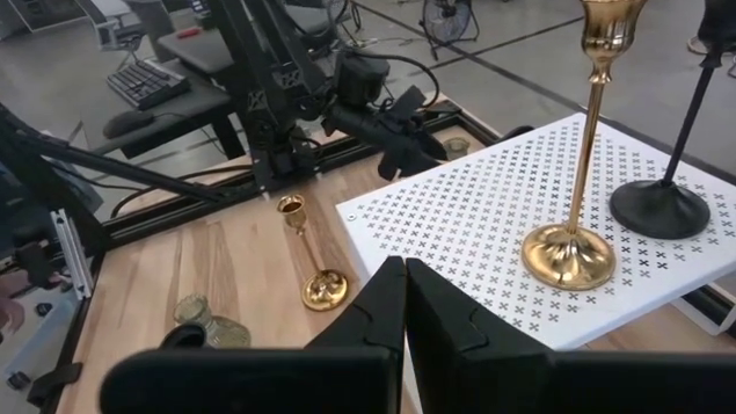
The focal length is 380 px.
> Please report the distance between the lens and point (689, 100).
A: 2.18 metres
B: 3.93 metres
A: 2.18 metres
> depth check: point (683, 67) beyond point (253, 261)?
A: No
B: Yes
B: Yes
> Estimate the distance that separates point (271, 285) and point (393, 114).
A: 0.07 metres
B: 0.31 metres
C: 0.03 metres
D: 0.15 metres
B: 0.31 metres
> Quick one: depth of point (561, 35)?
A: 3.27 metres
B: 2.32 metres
A: 3.27 metres
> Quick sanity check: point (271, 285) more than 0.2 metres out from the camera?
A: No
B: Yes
B: Yes
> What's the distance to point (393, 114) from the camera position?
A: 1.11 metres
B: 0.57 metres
B: 0.57 metres
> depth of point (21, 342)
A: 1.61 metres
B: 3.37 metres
A: 1.61 metres
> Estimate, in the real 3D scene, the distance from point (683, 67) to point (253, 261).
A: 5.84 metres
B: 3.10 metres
B: 3.10 metres
